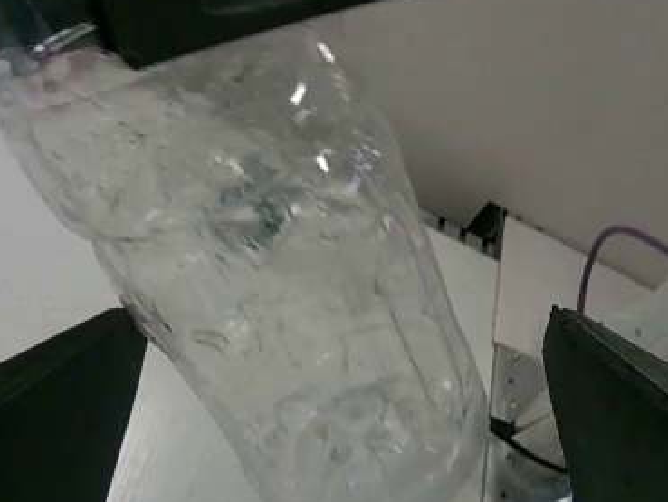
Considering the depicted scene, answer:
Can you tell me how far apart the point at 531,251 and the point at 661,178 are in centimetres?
16.7

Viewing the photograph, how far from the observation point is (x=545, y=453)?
612mm

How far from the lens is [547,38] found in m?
0.701

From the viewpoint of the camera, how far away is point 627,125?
29.39 inches

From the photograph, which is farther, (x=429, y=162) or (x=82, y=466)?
(x=429, y=162)

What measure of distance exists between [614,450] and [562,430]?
32 millimetres

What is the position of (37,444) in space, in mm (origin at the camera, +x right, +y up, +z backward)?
(-44, -29, -108)

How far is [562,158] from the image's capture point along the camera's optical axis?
795mm

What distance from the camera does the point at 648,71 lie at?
69.8 centimetres

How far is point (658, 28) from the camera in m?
0.665

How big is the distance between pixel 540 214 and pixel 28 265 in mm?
573

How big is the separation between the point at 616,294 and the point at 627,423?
811mm

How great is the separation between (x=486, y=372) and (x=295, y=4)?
0.630m

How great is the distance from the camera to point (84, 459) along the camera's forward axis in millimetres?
125

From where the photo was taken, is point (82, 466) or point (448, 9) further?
point (448, 9)

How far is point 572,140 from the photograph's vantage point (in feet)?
2.542

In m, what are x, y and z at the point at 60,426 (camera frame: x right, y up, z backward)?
(-0.044, -0.028, -0.116)

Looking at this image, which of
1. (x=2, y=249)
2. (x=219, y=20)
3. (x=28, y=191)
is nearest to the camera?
(x=219, y=20)

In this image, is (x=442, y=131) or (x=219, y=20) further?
(x=442, y=131)

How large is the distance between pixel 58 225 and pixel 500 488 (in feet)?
1.437

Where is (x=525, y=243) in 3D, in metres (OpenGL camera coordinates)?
(0.231, 0.009, -0.844)

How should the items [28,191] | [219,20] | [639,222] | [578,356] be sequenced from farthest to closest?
[639,222]
[28,191]
[578,356]
[219,20]

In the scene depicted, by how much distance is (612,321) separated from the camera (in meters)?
0.548
